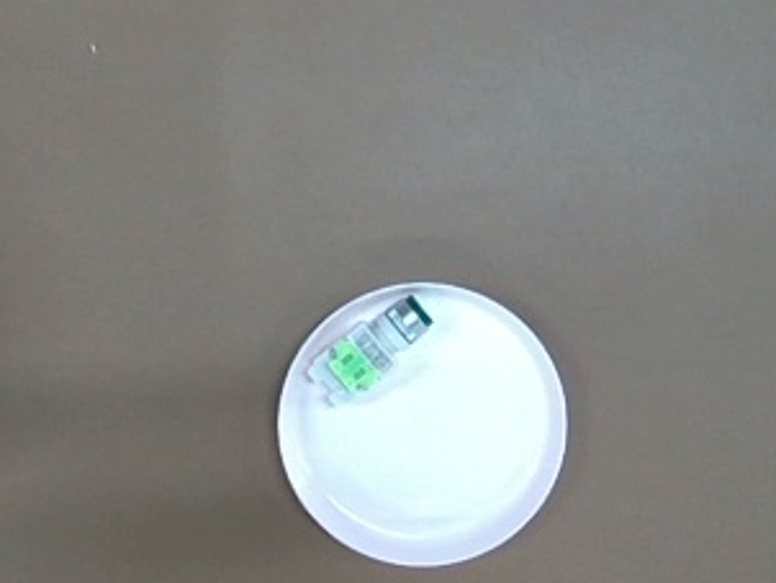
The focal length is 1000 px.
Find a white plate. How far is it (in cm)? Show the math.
Pixel: (468, 486)
Opposite edges: (278, 425), (566, 425)
Span in pixels = 566 - 278 = 288 px
Physical span ≈ 18.5 cm
Distance from the camera = focal length · physical span / span in pixels = 1000 · 18.5 / 288 = 64.2 cm
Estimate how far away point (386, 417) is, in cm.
65.1
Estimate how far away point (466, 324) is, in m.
0.639
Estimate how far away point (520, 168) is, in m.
0.633
